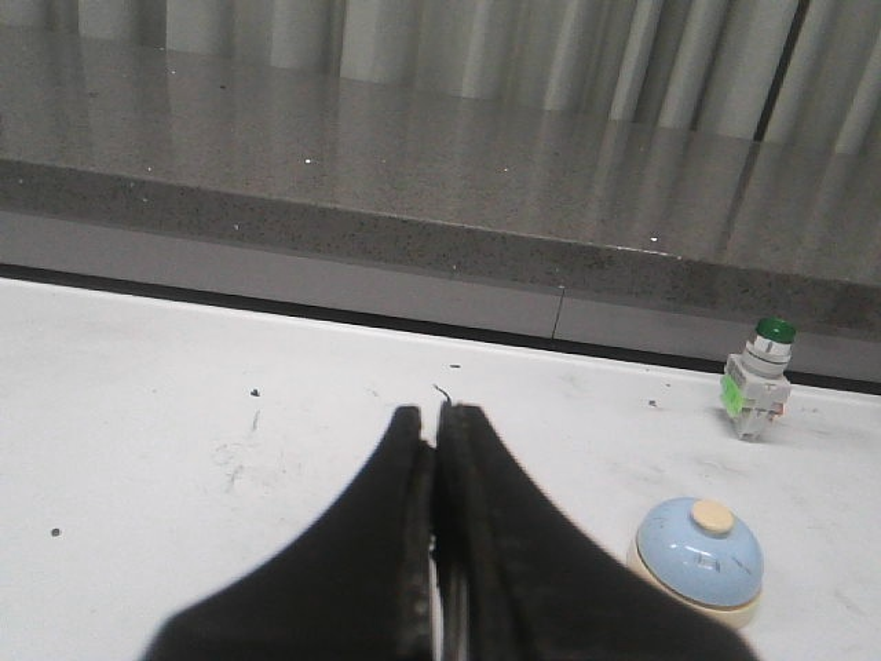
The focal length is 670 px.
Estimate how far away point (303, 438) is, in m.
0.404
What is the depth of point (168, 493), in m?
0.349
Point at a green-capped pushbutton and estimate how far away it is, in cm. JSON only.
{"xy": [757, 379], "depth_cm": 44.9}
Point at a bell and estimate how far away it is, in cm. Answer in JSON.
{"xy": [698, 558], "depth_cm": 31.7}
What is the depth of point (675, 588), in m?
0.319
